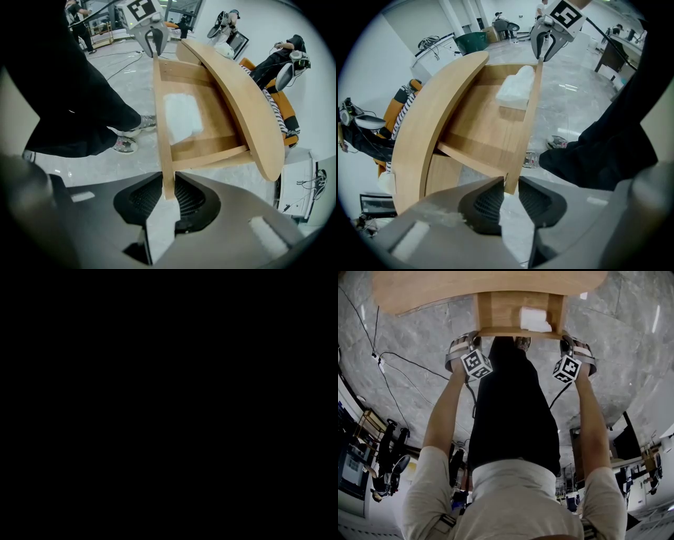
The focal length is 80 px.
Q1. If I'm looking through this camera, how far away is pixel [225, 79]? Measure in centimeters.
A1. Pixel [225, 79] has a depth from the camera of 18.4 cm.

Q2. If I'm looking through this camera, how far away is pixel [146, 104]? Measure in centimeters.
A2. From the viewpoint of this photo, pixel [146, 104] is 61.2 cm away.

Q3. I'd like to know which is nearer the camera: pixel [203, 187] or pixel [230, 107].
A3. Checking pixel [203, 187] against pixel [230, 107], the one with less depth is pixel [203, 187].

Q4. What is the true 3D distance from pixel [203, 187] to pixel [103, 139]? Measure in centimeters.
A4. The actual distance between pixel [203, 187] and pixel [103, 139] is close to 41.5 cm.

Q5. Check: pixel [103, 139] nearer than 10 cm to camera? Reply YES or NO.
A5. NO.

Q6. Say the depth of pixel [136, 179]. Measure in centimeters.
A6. From where the picture was taken, pixel [136, 179] is about 7.4 cm away.

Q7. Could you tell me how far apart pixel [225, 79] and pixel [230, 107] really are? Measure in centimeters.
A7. The straight-line distance between pixel [225, 79] and pixel [230, 107] is 11.7 cm.

